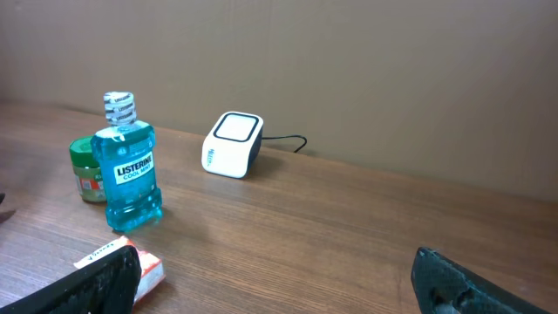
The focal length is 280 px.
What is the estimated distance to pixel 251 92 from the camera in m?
0.645

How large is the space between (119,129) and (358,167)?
18.45 inches

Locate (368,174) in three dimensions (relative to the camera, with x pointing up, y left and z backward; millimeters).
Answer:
(-38, -193, -591)

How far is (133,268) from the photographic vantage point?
92mm

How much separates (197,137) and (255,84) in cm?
19.1

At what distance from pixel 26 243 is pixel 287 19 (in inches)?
21.60

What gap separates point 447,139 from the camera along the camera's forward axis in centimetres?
57.7

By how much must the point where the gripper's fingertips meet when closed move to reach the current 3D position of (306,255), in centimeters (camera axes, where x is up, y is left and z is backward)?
(-9.3, -3.9, -26.5)

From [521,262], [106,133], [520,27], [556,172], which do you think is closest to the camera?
[106,133]

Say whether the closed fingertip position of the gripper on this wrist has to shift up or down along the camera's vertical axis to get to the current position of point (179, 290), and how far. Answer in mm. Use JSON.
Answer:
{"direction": "down", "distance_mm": 107}

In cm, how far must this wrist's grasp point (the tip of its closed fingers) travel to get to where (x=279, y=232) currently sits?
31.0

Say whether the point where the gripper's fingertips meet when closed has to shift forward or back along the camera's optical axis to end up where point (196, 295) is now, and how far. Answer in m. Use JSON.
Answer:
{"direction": "forward", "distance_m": 0.198}

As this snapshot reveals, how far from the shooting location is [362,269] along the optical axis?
34.8 cm

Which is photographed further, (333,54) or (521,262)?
(333,54)

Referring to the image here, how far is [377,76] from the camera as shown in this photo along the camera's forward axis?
566mm

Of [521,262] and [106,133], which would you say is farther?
[521,262]

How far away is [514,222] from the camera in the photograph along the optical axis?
1.558ft

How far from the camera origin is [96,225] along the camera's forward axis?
1.221 ft

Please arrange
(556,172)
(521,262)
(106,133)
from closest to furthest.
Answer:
(106,133), (521,262), (556,172)

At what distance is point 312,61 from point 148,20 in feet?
1.273

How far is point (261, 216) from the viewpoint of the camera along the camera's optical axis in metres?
0.425

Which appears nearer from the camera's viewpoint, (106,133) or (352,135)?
(106,133)

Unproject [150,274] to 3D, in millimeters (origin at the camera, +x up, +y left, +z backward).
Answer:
(-117, 125, -279)

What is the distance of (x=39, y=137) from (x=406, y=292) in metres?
0.739

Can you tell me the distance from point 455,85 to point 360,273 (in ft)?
1.364

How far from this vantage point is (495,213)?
1.624 ft

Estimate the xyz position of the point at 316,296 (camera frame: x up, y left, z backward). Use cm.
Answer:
(-15.2, -4.3, -30.6)
